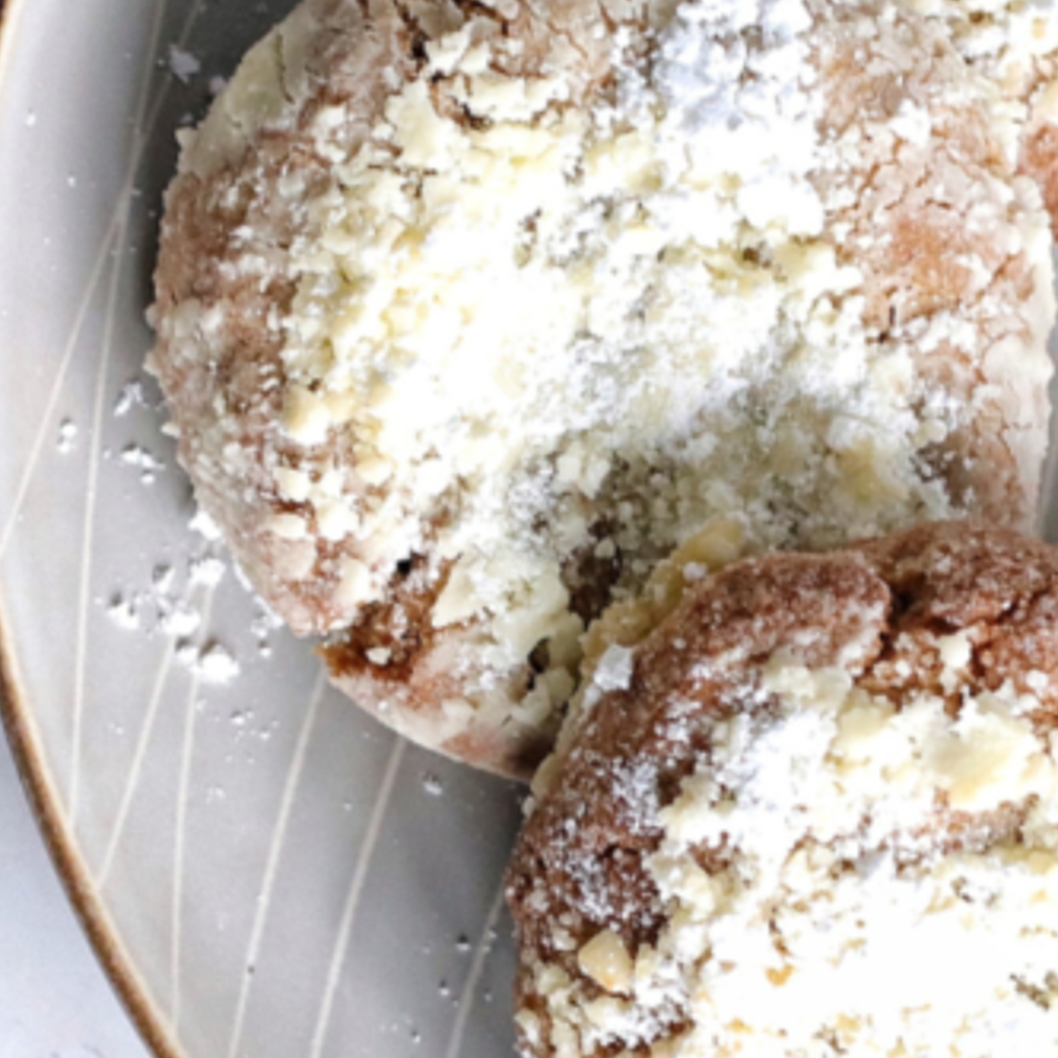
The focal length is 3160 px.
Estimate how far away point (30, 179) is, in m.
0.263
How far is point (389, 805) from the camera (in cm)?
27.6
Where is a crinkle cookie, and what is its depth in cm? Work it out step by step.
Location: (586, 293)
Endpoints: (185, 446), (1005, 128)
Apparent size = sqrt((1005 - 185)^2 + (446 - 128)^2) = 880 px
True size ≈ 6.8 cm
Distance from the camera = focal length * true size / apparent size = 3160 * 6.8 / 880 = 24.4 cm
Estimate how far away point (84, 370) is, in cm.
26.8
